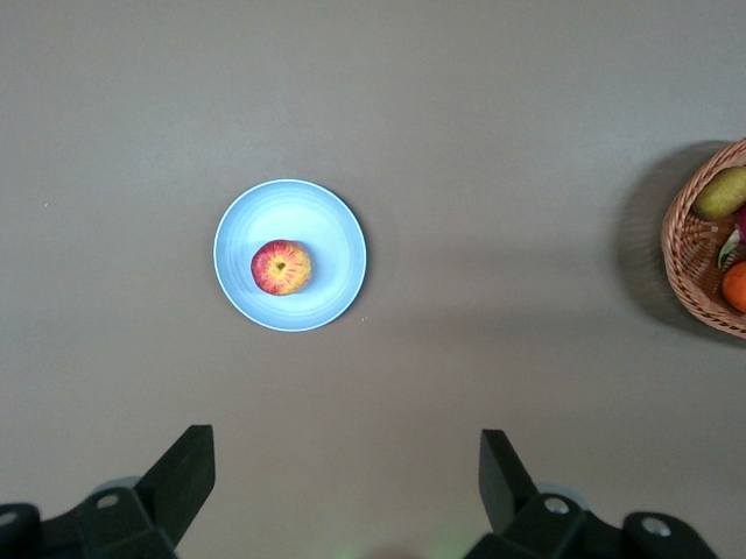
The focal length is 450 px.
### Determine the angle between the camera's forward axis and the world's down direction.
10°

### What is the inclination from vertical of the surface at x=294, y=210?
84°

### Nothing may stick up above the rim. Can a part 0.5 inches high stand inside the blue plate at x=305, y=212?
Yes

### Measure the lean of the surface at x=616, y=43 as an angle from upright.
90°

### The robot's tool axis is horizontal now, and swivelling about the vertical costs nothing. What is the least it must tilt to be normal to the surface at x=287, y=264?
82°

